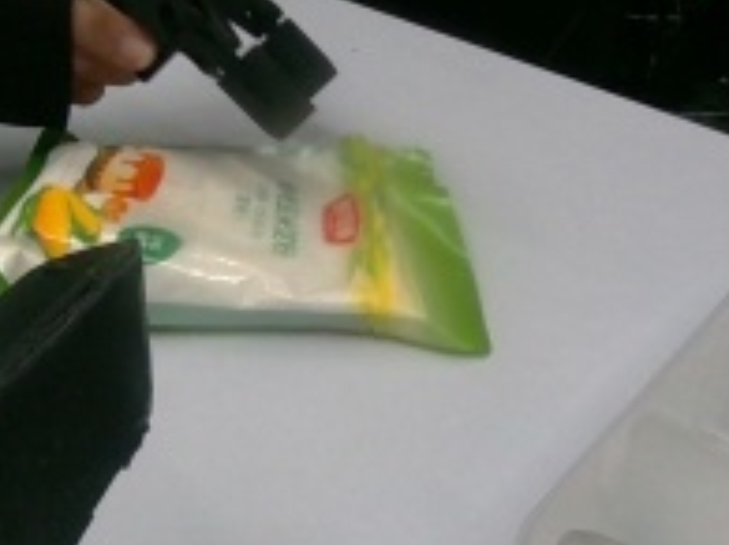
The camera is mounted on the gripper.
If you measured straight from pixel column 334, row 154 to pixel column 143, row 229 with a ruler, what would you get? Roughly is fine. 12 centimeters
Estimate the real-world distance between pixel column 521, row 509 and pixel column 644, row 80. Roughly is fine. 192 centimeters
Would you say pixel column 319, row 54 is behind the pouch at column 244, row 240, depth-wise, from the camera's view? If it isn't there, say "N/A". yes
